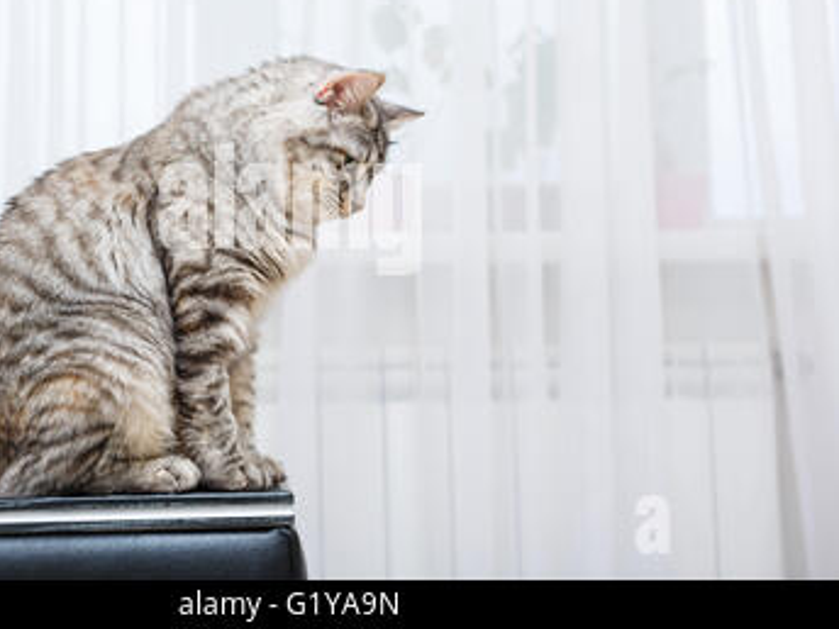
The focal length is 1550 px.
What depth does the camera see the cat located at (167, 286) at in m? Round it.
1.2 metres
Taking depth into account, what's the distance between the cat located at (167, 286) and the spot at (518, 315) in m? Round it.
0.5 metres
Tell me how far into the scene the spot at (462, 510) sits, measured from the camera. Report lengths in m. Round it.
1.5 metres
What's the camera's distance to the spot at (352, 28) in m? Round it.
1.5 metres
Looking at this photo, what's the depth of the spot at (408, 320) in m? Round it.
1.5 metres
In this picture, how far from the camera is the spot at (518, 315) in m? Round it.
1.5 metres
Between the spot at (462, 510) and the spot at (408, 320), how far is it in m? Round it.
0.2 metres
